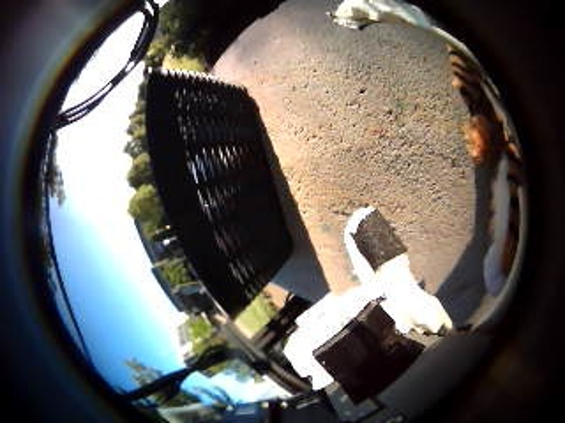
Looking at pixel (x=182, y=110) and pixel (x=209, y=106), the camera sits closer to pixel (x=182, y=110).
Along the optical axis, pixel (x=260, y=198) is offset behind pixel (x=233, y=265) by 4 cm.
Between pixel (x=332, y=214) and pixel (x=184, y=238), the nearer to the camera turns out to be pixel (x=184, y=238).
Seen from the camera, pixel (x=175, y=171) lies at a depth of 9 cm.
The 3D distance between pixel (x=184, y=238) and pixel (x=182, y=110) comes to 13 cm.
